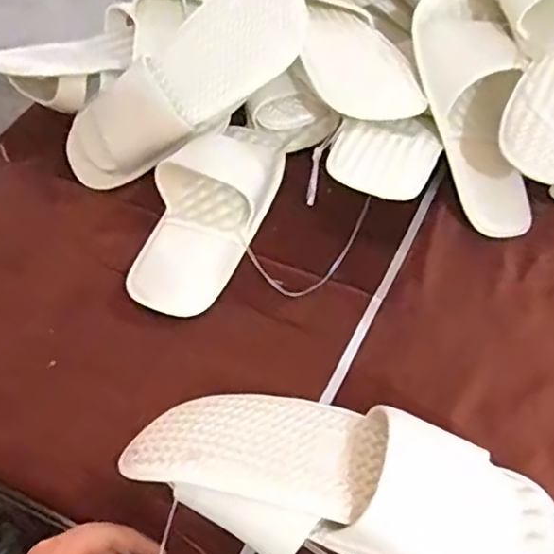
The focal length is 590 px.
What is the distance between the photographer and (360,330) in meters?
0.53

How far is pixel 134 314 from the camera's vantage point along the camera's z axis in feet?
1.74

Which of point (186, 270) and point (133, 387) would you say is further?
point (186, 270)

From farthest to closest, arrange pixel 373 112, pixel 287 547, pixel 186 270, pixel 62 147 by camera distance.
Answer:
pixel 62 147 > pixel 373 112 > pixel 186 270 > pixel 287 547

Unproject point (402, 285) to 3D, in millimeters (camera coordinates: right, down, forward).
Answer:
(117, 9, 560)

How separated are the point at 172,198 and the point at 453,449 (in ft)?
1.23

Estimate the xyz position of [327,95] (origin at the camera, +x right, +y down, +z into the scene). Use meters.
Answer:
(0.050, -0.183, 0.619)

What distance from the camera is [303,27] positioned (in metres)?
0.63

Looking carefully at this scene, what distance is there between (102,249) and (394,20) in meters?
0.45

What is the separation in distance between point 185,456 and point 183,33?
0.48 m

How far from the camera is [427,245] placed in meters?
0.59

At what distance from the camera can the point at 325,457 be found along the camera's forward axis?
39.5 cm

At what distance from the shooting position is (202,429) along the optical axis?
1.347 feet

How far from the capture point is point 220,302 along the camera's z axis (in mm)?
541

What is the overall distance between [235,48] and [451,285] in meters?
0.33

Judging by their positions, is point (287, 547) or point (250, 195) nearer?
point (287, 547)

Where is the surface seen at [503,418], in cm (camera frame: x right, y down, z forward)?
(18.0, 11.3, 46.7)

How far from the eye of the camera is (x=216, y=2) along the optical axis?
2.125ft

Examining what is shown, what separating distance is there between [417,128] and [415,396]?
0.29 m

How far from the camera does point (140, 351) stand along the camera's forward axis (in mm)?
514

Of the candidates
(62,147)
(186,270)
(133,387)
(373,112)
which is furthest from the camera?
(62,147)

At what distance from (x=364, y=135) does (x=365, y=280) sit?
14.2cm
